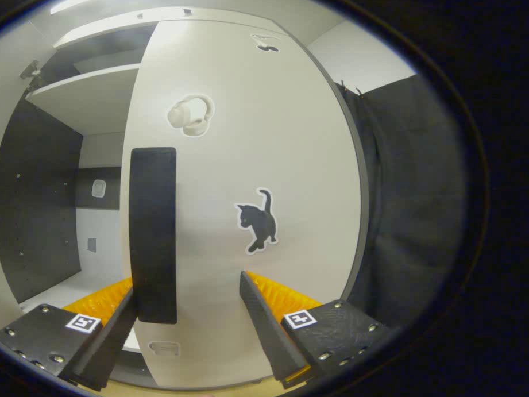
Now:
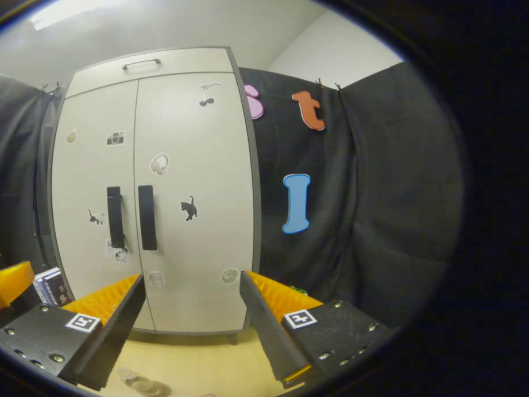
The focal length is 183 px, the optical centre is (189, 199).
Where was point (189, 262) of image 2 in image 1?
[238, 328]
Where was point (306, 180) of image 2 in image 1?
hidden
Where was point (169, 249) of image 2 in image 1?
[200, 311]
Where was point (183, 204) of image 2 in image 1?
[246, 211]
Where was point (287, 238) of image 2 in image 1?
hidden
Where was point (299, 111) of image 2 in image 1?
hidden
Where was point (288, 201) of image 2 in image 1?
hidden
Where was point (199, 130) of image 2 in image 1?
[266, 73]
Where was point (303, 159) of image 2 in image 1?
hidden
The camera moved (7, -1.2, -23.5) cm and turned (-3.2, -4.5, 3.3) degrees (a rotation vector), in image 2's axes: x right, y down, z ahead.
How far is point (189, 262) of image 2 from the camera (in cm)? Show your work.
Match in image 1: (238, 328)
Lens distortion: too large to triangulate
Depth ~ 38.0 cm
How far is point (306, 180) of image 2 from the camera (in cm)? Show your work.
Match in image 1: hidden, so can't triangulate
Depth ~ 70.8 cm
